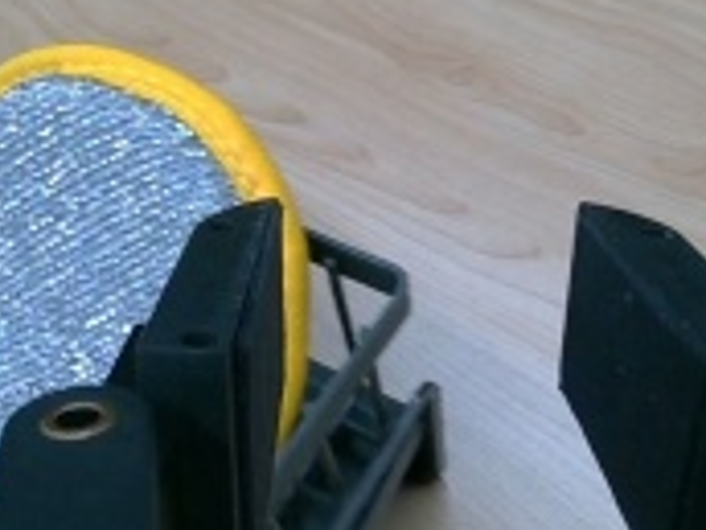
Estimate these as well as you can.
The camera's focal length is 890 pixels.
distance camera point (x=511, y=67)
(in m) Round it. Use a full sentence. Point (x=511, y=67) sits 0.37 m from the camera.
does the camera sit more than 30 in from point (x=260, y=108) no
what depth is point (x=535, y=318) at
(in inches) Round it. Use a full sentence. Seen from the camera, point (x=535, y=318) lies at a depth of 12 in.
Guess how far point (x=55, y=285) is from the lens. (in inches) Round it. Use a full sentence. Seen from the camera, point (x=55, y=285) lies at a depth of 8 in.
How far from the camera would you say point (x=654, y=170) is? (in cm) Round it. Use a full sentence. In camera coordinates, point (x=654, y=170) has a depth of 33 cm.
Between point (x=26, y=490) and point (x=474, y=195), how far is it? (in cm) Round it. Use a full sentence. The direct distance between point (x=474, y=195) and point (x=26, y=490) works out to 28 cm.
